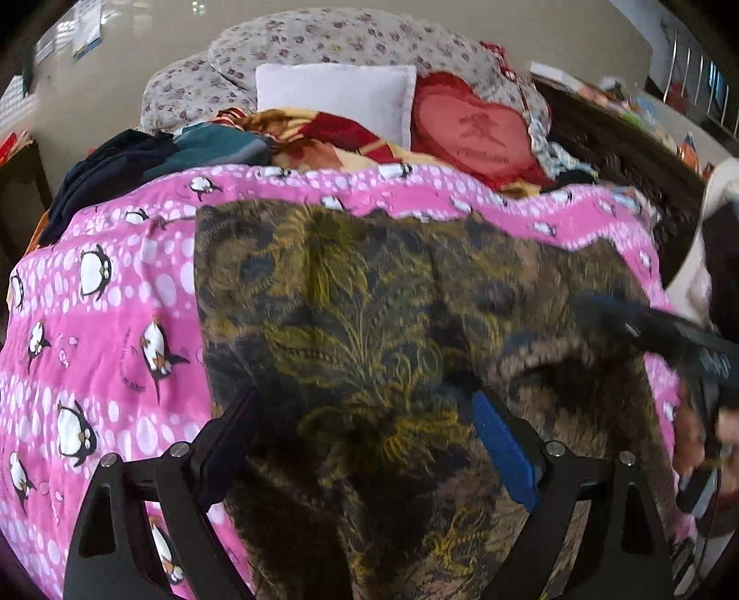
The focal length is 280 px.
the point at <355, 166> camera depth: 45 cm
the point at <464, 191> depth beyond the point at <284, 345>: 23 cm
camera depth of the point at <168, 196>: 28 cm
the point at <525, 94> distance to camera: 64 cm
